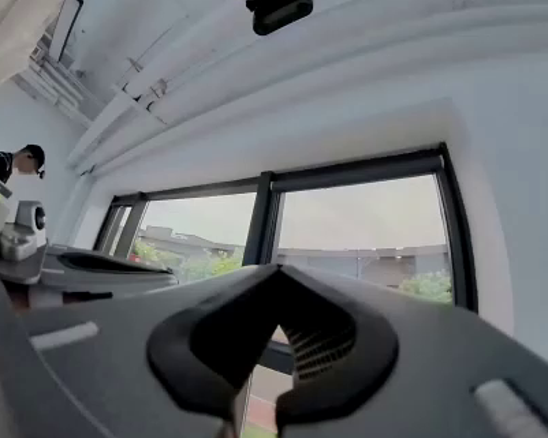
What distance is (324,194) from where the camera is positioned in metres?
0.97

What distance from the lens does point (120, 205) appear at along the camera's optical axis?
2.17 metres

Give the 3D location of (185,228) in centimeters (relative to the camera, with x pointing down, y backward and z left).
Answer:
(8.7, -145.6, 63.6)

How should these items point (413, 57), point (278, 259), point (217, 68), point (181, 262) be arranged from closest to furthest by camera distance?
point (413, 57), point (217, 68), point (278, 259), point (181, 262)

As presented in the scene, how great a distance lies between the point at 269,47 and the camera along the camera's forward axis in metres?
0.57

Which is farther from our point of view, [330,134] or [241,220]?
[241,220]

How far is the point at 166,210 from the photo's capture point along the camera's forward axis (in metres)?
1.68

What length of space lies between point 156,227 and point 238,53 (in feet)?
5.13

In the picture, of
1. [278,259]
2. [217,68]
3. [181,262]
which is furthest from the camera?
[181,262]

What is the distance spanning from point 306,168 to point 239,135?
0.37m

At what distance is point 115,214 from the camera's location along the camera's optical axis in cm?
223.2

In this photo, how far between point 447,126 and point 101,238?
3352mm

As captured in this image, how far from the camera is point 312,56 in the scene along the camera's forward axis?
586 millimetres

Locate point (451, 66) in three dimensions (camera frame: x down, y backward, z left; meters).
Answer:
(-0.491, -0.448, -0.639)

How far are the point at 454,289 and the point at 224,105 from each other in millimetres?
1172

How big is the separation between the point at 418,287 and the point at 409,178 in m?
0.44

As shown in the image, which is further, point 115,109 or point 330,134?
point 115,109

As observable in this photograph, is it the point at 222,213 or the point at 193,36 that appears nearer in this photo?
the point at 193,36

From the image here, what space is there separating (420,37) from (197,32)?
2.660ft

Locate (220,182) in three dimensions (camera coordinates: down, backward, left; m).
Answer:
(-0.231, -1.306, 0.348)

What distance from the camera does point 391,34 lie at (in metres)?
0.45

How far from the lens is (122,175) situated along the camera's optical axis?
1.64 meters

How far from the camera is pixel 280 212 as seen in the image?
3.477 feet
